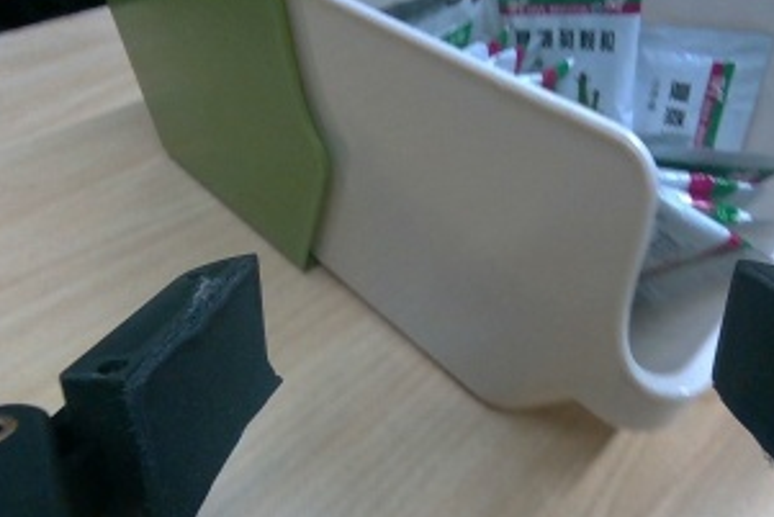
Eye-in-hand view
How far should the jaws open to grab the packet at (703, 65) in centimetres? Reply in plain English. It's about 4.2 cm across.
